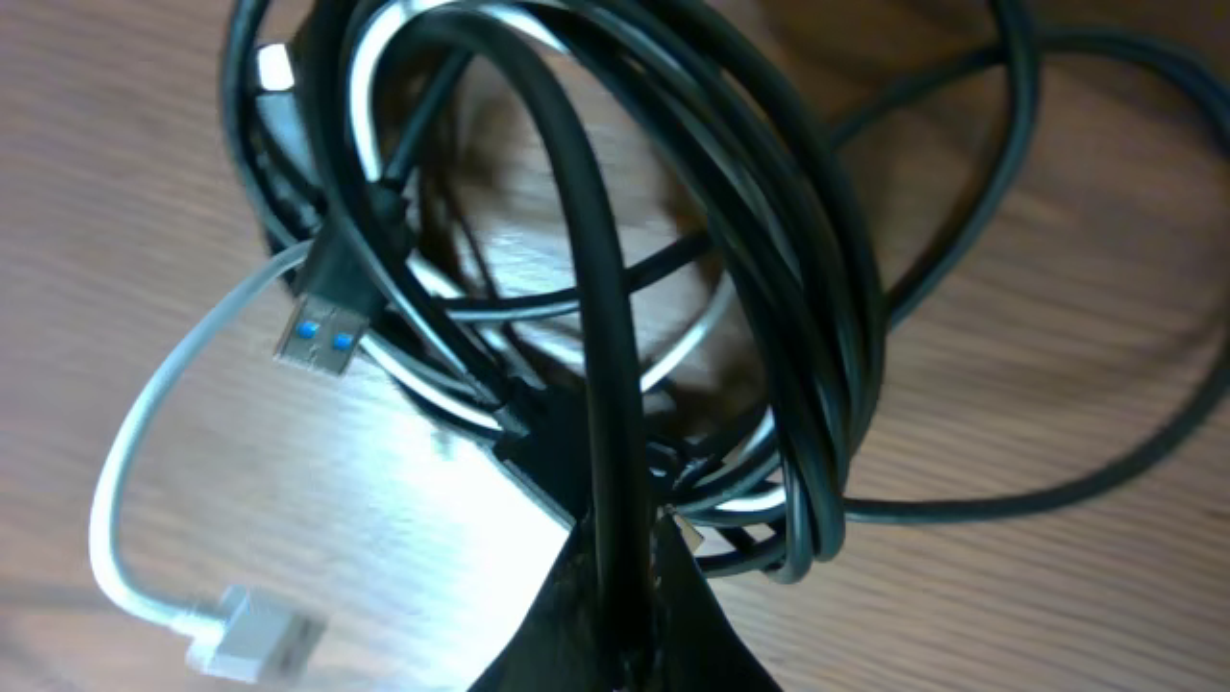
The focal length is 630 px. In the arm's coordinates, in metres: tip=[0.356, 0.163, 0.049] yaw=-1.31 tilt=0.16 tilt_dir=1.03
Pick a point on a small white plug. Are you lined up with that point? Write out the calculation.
Small white plug: pixel (258, 650)
Going straight down, the gripper lands at: (638, 412)
Gap right in the picture ≈ -0.120 m
Gap up in the picture ≈ -0.092 m
Picture right, in the arm's axes = (cos(yaw), sin(yaw)) = (cos(-1.31), sin(-1.31)) = (0.258, -0.966)
Picture up, in the arm's axes = (-sin(yaw), cos(yaw)) = (0.966, 0.258)
Move = gap right × picture right + gap up × picture up = -0.120 × (0.258, -0.966) + (-0.092) × (0.966, 0.258) = (-0.120, 0.092) m
Goal = tip + move = (0.356, 0.163) + (-0.120, 0.092) = (0.236, 0.255) m
Distance to move = √((-0.120)² + 0.092²) = 0.151 m
Lined up (within 0.02 m)? 0.151 ≥ 0.02, so no
